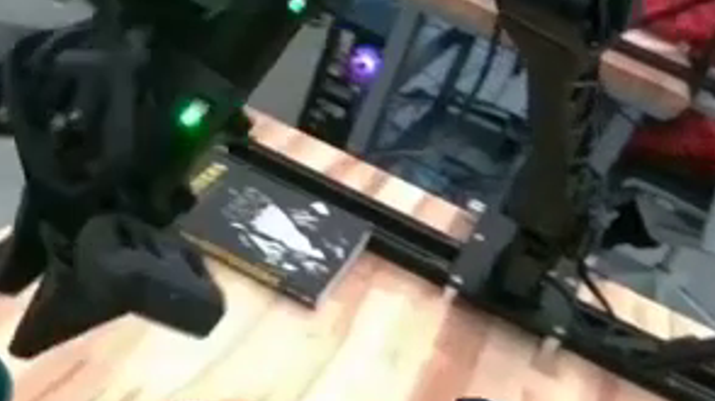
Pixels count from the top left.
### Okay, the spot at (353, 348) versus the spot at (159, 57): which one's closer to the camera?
the spot at (159, 57)

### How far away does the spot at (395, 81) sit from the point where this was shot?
228.0 centimeters

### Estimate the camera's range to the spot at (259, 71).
32.2 centimeters

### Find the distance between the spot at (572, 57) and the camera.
56.2 centimeters

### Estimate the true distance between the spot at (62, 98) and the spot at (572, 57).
37.7 centimeters

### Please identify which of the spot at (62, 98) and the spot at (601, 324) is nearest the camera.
the spot at (62, 98)

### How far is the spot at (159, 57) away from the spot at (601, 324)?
62.1 centimeters

